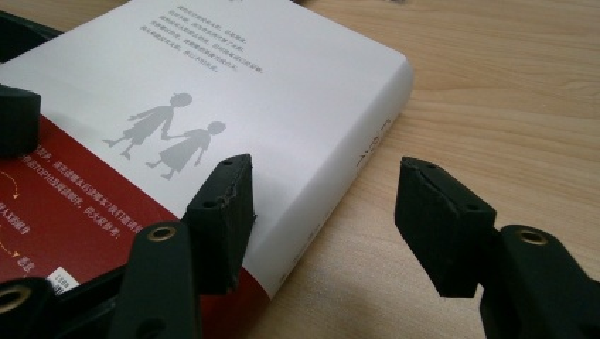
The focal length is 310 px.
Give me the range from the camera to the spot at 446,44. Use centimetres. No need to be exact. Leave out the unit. 24
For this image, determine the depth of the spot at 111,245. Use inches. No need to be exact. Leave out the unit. 4
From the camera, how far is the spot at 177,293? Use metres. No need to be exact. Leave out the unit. 0.05
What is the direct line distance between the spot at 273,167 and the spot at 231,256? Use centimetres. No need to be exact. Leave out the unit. 5
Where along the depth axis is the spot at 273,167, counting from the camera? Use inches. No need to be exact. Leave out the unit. 4
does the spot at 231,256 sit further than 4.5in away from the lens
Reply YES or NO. NO.
